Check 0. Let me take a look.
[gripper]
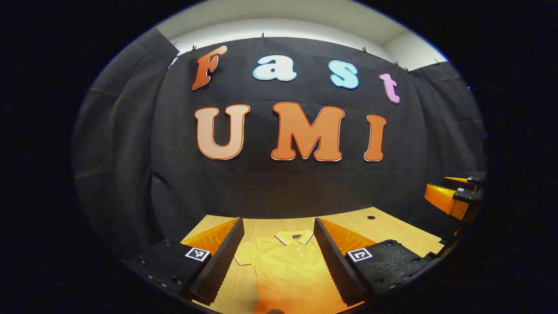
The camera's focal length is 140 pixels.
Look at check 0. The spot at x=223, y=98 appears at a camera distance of 0.647 metres.
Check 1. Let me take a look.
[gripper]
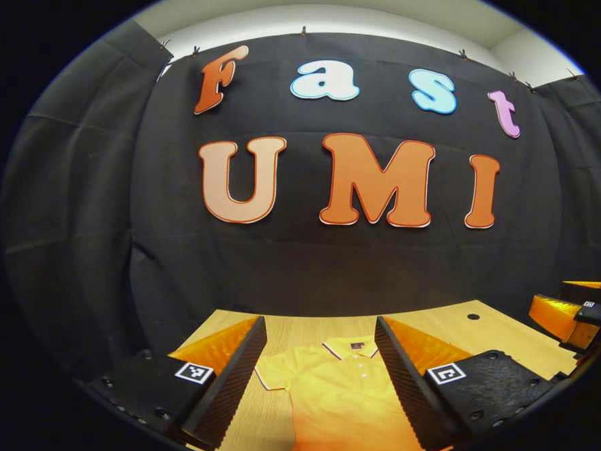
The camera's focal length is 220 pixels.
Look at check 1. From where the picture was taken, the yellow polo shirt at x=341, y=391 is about 0.331 metres away.
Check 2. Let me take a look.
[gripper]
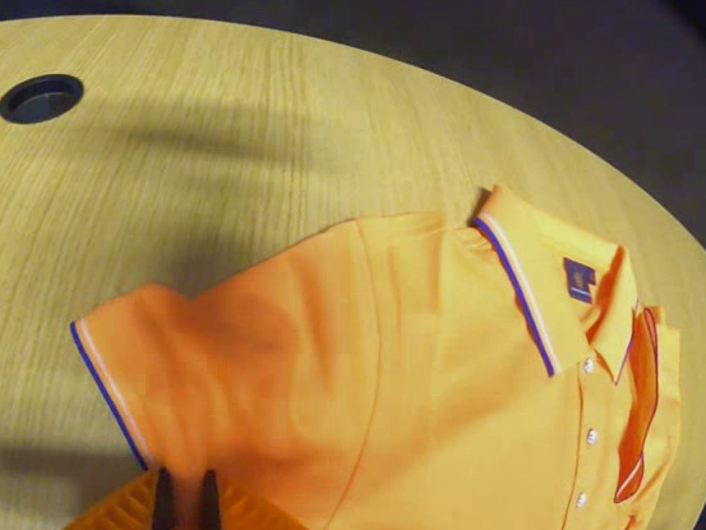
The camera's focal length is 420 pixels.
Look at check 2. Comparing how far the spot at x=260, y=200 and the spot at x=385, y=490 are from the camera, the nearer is the spot at x=385, y=490.
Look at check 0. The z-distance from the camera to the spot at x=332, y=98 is 0.640 metres.
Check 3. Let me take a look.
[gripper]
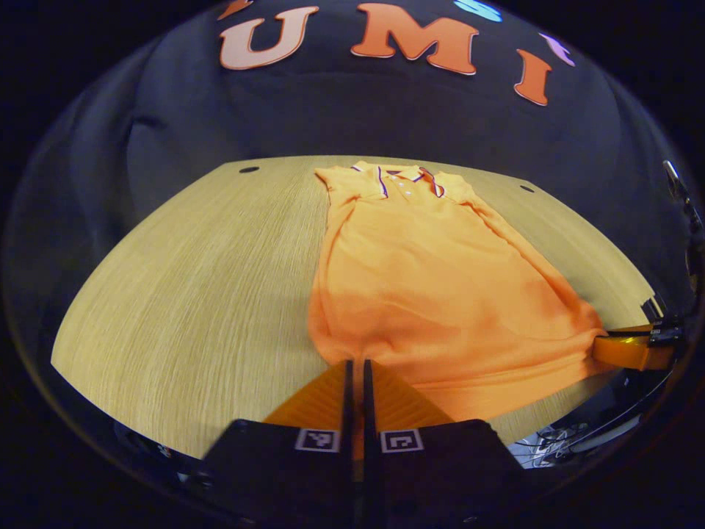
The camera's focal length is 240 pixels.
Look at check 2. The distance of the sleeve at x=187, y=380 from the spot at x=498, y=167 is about 0.256 metres.
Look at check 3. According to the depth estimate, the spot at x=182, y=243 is 0.262 metres from the camera.
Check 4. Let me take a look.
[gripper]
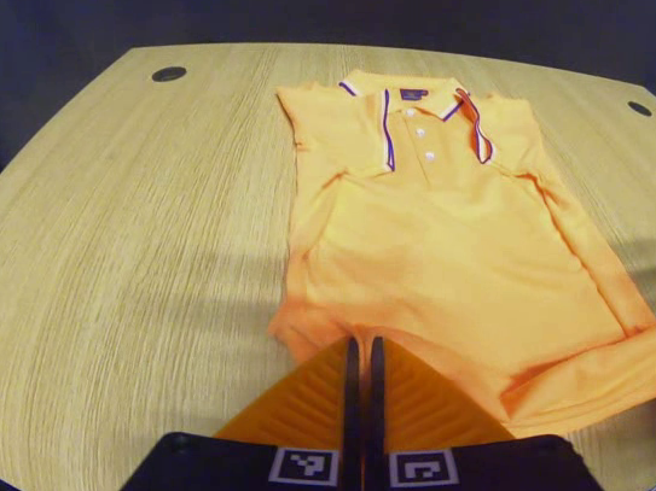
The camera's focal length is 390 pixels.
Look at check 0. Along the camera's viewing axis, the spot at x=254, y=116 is 0.669 metres out.
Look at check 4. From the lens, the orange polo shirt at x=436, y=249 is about 0.306 metres away.
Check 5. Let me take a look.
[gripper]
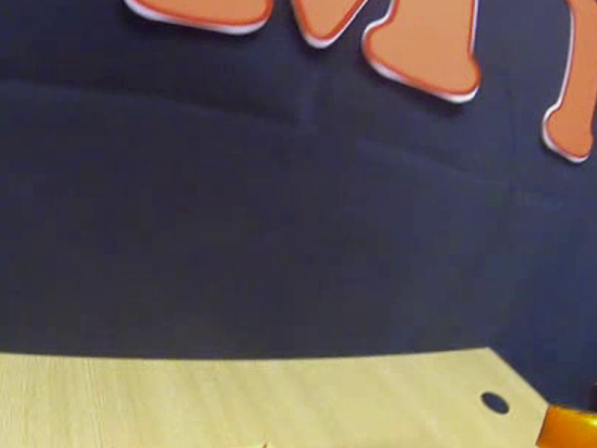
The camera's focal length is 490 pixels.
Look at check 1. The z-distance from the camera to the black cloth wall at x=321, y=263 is 0.713 metres.
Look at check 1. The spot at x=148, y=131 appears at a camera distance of 0.645 metres.
